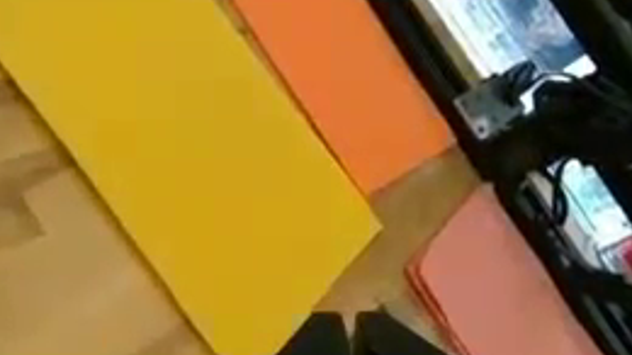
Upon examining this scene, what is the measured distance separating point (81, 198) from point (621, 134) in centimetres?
50.7

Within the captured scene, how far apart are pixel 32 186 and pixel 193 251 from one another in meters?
0.11

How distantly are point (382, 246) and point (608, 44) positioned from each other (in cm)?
62.6

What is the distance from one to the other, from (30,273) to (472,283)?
0.43 m

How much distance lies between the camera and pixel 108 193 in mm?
439

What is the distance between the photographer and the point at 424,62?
33.16 inches

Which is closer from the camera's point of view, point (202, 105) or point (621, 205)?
point (202, 105)

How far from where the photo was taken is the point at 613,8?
1120 millimetres

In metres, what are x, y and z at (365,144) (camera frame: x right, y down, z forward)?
(0.041, -0.027, 0.687)

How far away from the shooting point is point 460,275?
695 millimetres

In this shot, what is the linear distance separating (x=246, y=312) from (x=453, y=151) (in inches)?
16.03

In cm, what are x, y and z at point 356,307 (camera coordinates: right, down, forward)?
(2.8, 9.4, 56.4)

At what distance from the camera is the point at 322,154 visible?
2.083 feet

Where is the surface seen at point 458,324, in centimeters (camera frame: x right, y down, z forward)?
(11.5, 12.1, 65.0)

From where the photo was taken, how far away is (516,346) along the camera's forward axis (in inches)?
27.76

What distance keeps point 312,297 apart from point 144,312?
14.5cm

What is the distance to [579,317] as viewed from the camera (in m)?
0.83

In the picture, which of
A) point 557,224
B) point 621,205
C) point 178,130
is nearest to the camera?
point 178,130

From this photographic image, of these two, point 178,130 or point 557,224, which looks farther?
point 557,224

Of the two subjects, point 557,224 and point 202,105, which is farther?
point 557,224

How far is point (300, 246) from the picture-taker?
549 millimetres

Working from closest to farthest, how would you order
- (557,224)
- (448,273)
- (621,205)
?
(448,273)
(557,224)
(621,205)

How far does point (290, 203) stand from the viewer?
0.57 m
